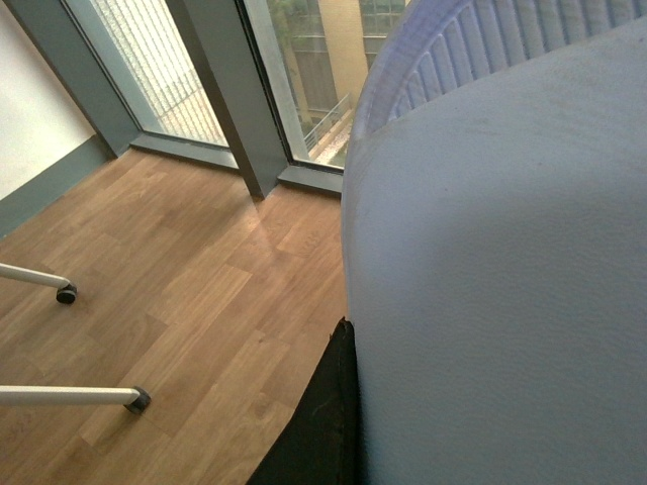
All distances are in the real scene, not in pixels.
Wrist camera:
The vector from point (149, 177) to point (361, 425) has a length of 156 centimetres.
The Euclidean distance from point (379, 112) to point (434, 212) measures 4 centimetres.
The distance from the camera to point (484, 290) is 7 centimetres.
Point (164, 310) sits 101 centimetres from the camera.
